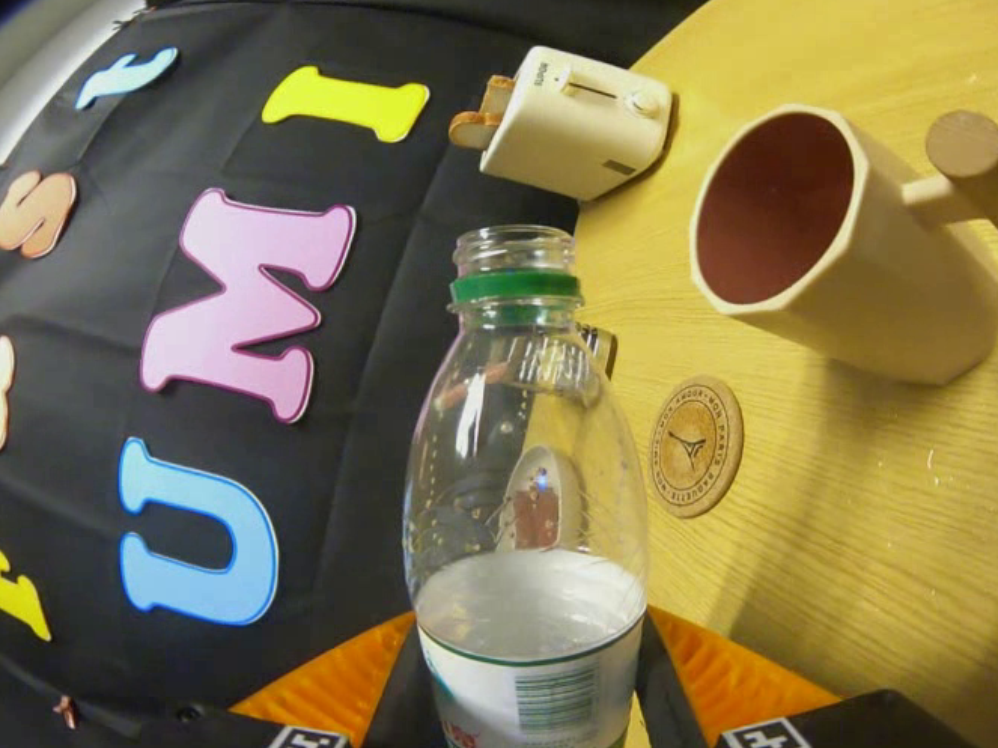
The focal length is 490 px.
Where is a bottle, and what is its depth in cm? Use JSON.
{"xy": [523, 465], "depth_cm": 10.2}
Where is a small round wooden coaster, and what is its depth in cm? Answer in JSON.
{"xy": [697, 423], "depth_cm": 35.2}
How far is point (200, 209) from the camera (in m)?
0.564
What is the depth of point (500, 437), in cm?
10.2
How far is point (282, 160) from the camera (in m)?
0.607
